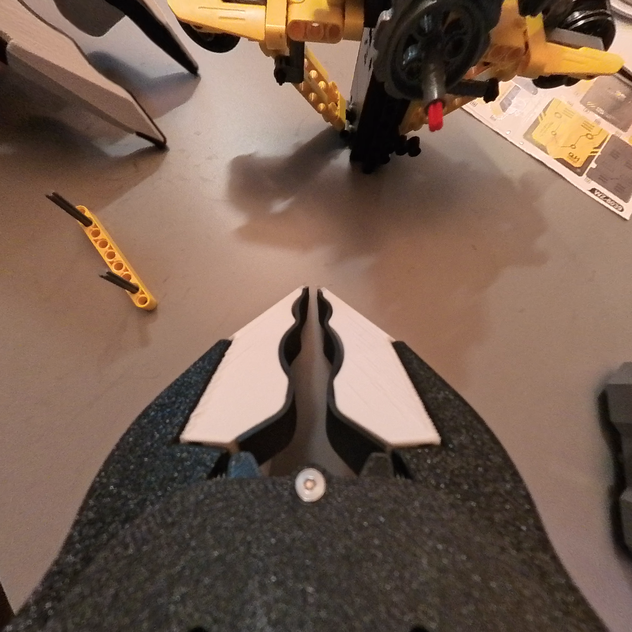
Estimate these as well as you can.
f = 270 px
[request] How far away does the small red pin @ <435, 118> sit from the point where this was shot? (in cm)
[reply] 8.6
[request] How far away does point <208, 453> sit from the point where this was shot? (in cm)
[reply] 6.1
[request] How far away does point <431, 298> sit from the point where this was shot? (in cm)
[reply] 16.2
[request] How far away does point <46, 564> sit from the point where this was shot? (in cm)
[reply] 11.6
